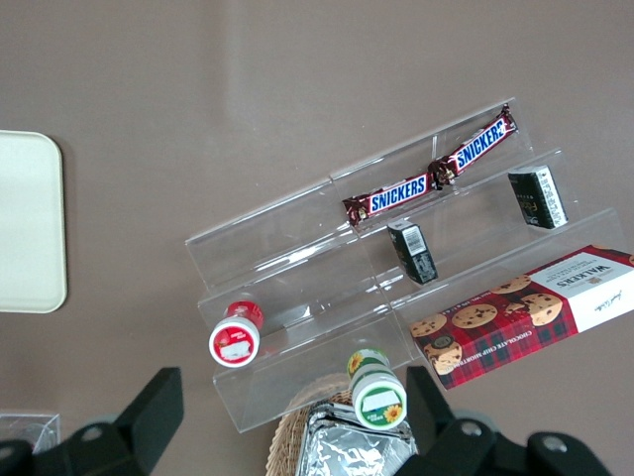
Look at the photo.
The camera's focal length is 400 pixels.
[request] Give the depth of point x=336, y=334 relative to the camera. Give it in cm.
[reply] 46.7 cm
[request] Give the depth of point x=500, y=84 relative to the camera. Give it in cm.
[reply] 57.9 cm
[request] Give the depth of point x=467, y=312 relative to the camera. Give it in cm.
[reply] 43.0 cm
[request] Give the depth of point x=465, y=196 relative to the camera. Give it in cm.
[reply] 59.8 cm
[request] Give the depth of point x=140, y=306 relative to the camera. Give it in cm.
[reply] 58.8 cm
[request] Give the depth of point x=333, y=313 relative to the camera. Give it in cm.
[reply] 59.8 cm
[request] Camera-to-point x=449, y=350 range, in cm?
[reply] 38.4 cm
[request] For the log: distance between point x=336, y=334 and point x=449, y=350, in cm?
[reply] 13.6 cm
